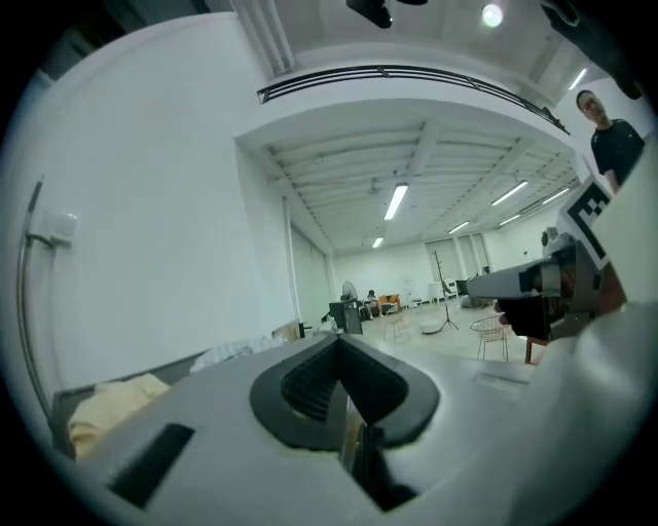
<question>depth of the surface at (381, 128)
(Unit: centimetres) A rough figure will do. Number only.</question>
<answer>142</answer>
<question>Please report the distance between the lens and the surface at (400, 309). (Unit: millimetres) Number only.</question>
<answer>5328</answer>
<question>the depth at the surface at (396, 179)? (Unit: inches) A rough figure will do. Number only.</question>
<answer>92</answer>
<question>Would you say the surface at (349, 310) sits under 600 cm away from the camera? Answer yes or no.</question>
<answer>yes</answer>
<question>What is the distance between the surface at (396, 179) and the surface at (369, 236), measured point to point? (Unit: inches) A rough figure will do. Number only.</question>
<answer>119</answer>
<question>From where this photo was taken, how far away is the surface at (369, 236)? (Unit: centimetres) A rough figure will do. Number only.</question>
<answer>530</answer>
